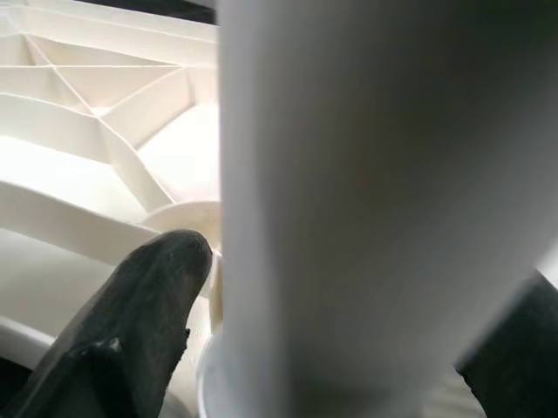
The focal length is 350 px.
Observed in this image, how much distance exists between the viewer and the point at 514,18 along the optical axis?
86 millimetres

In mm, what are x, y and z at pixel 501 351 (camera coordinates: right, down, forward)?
(41, 27, 66)

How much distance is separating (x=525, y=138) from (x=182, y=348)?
10.7cm

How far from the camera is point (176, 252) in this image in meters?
0.076

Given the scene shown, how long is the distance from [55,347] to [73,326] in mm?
11

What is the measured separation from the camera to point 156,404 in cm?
7.2

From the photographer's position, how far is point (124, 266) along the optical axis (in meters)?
0.078

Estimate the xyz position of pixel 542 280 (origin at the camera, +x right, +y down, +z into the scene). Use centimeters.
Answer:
(4.6, 1.3, 6.2)

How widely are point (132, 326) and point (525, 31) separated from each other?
0.111 m

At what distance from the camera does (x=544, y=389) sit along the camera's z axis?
64 mm

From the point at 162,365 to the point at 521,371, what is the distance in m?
0.068

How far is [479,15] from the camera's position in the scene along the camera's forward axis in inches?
3.34

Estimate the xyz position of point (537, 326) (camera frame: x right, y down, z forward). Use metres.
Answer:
(0.044, 0.021, 0.060)

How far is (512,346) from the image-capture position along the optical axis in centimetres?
6.4

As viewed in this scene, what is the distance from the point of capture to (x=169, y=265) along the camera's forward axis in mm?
72

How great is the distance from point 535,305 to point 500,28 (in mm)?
67

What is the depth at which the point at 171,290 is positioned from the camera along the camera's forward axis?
0.229ft

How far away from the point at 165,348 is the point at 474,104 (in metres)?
0.093
